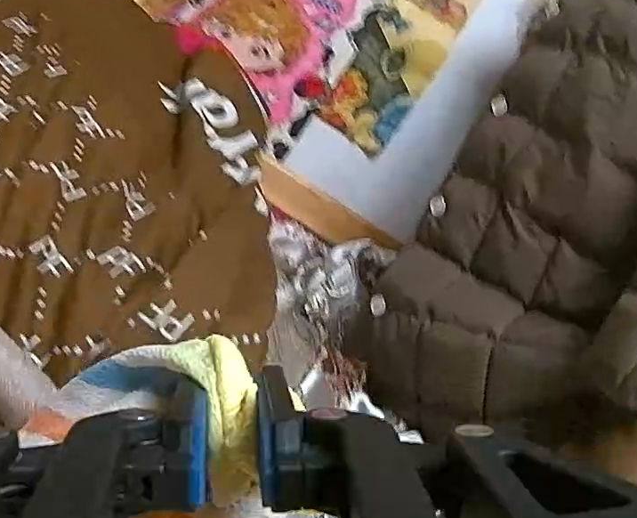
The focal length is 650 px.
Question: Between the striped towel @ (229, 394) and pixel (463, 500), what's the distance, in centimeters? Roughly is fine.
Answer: 6 cm

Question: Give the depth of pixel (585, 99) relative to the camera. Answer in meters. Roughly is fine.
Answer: 0.58 m

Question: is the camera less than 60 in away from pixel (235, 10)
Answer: yes

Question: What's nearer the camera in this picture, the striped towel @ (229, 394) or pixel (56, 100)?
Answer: the striped towel @ (229, 394)

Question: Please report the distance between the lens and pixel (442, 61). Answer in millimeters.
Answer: 879 mm

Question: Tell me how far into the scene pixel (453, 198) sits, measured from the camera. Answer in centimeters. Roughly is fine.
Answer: 68 cm

